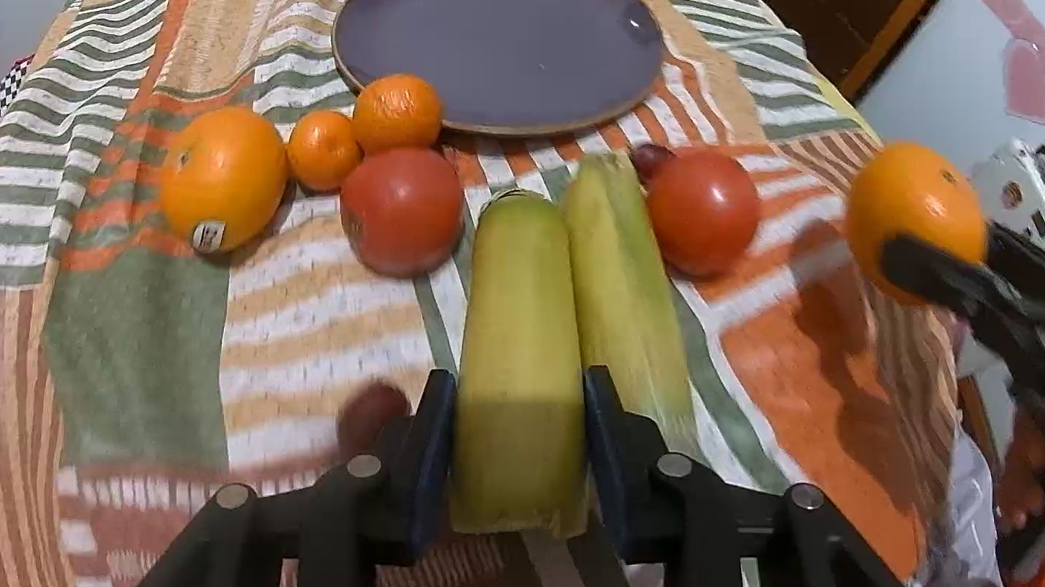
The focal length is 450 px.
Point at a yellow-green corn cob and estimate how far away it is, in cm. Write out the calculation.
Location: (520, 350)
Endpoints: (460, 359), (583, 367)
Size in the image = sqrt((583 - 460)**2 + (367 - 359)**2) = 123 px
Physical size ~ 3.2 cm
Depth = focal length * physical size / size in the image = 450 * 3.2 / 123 = 11.7 cm
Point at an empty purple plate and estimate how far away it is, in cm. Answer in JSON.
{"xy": [498, 37], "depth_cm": 23.9}
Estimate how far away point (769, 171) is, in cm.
22.3
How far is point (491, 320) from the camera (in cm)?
11.7
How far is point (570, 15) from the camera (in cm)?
25.7
